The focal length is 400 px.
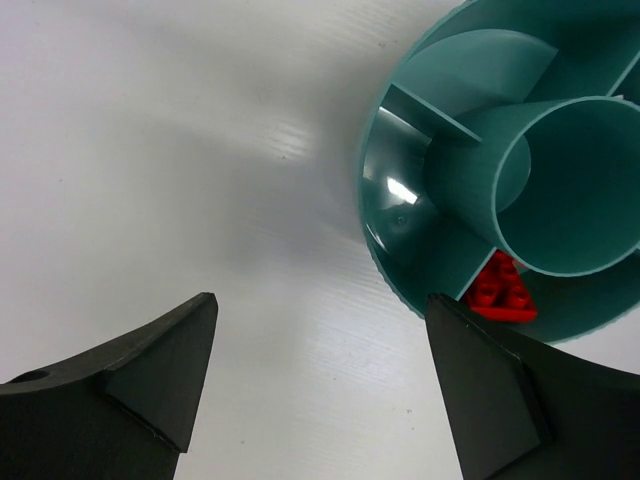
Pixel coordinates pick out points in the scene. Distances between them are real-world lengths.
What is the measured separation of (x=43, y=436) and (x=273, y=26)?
0.225 meters

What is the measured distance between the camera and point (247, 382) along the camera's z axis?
0.938ft

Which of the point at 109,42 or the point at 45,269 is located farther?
the point at 45,269

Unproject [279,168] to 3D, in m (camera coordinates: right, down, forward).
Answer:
(-0.030, -0.047, 0.244)

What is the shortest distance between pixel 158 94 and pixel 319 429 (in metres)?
0.257

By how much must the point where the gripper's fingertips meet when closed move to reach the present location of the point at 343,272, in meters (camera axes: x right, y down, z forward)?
(0.014, -0.003, 0.115)

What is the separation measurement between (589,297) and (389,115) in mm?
136

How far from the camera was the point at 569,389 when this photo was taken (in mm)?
64

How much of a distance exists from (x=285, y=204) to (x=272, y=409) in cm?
15.5

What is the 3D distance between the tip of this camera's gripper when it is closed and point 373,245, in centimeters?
3.4

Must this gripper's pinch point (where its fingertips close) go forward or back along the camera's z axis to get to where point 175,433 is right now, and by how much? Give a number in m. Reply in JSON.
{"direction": "back", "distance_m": 0.041}

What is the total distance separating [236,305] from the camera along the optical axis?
269mm

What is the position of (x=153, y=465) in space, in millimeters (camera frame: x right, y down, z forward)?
(-42, 53, 94)

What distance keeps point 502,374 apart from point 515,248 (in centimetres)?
9.7

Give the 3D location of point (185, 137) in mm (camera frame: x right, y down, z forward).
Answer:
(-86, -65, 238)

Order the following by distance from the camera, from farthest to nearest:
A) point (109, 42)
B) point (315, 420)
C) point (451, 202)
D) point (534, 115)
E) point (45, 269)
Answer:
point (315, 420)
point (45, 269)
point (109, 42)
point (451, 202)
point (534, 115)

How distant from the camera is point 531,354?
87 millimetres

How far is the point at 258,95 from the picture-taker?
0.232 metres

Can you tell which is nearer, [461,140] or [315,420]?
[461,140]

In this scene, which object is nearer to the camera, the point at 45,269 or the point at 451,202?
the point at 451,202

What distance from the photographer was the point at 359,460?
307 mm

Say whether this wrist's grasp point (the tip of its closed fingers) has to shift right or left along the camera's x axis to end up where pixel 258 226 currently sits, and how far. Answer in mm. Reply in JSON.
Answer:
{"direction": "left", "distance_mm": 42}

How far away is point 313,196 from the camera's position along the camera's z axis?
0.249 meters

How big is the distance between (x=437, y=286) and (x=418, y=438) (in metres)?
0.173

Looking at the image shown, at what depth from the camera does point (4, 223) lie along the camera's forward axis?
25.1cm

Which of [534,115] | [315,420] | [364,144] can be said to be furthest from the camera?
[315,420]

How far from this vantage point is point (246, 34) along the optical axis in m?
0.223
